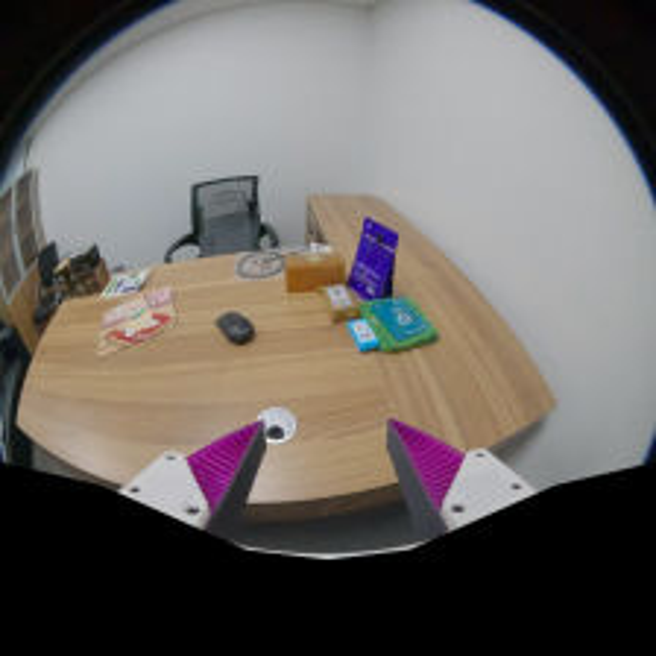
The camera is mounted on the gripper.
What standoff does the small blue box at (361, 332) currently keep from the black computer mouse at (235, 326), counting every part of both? 20.9 cm
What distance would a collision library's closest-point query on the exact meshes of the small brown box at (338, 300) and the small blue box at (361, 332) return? 2.7 cm
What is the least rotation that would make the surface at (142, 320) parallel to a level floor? 1°
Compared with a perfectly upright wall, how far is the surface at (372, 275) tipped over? 11°
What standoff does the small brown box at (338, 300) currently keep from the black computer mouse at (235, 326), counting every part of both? 17.5 cm
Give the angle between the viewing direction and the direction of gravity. 46°
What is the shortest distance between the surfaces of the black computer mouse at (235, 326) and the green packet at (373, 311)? 24.8 cm
